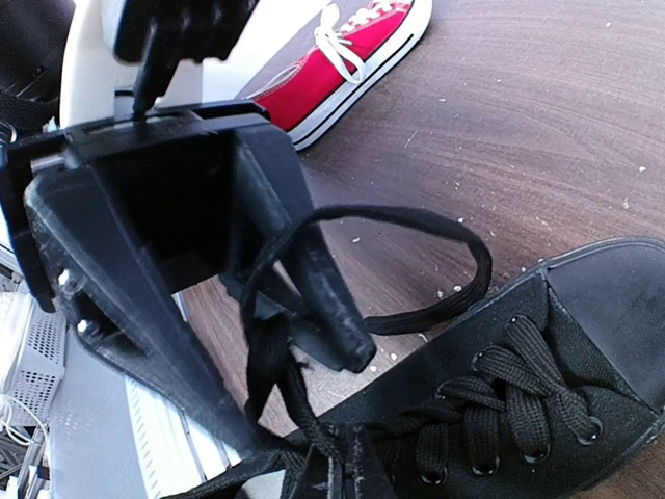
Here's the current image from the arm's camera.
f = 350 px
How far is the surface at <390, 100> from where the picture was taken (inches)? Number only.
11.6
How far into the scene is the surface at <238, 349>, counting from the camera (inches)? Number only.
9.9
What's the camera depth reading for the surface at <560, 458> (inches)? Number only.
3.0
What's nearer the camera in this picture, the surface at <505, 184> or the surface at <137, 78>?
surface at <137, 78>
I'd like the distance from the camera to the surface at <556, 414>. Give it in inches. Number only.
3.2
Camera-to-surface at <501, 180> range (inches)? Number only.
7.4
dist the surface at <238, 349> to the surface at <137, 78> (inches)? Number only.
8.4
